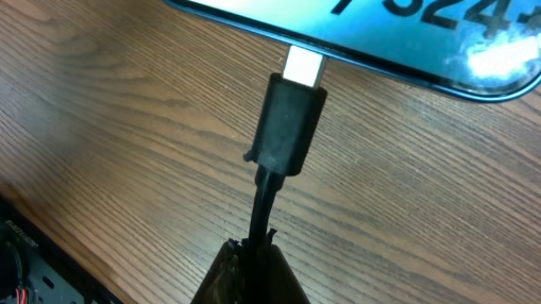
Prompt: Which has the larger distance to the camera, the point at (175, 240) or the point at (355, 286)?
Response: The point at (175, 240)

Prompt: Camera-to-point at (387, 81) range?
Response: 25.3 centimeters

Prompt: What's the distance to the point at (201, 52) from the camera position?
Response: 29.2 centimeters

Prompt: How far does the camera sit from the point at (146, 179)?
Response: 31.9 centimeters

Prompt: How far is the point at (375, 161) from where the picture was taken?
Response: 26.0 centimeters

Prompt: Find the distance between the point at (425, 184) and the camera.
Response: 25.1 centimeters

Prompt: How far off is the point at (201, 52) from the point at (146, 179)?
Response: 12.7 centimeters

